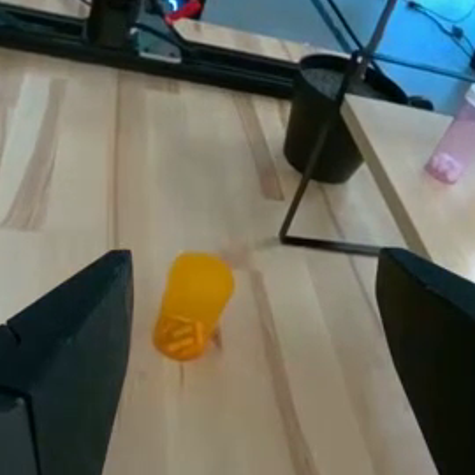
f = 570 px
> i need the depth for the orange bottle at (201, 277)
Its depth is about 14.4 inches.
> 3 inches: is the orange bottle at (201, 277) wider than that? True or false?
false
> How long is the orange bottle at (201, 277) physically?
About 2.9 inches, I think.
